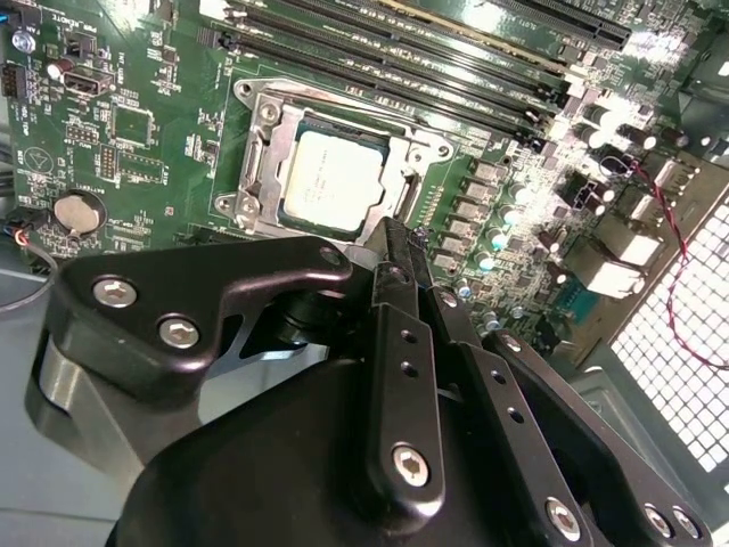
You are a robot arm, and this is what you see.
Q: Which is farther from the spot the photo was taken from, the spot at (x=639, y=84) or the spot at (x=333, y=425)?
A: spot at (x=639, y=84)
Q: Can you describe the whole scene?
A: A black robotic hand with several jointed fingers reaches over a green circuit board inside a grey computer case. A square processor sits in a metal socket, with long black memory slots beside it and many small components around. A thin red wire hangs near a vented panel on the right.
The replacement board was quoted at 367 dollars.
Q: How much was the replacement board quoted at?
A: The replacement board was quoted at 367 dollars.
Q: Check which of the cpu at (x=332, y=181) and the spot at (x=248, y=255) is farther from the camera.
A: cpu at (x=332, y=181)
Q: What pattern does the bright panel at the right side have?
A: A grid of small openings
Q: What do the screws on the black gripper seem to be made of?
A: Shiny metal
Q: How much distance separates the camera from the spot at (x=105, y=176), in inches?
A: 8.3
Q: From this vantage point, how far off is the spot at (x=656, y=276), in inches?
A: 8.6
